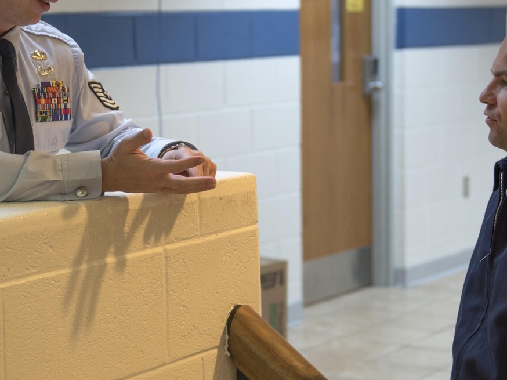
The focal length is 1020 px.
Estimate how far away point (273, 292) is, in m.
3.957
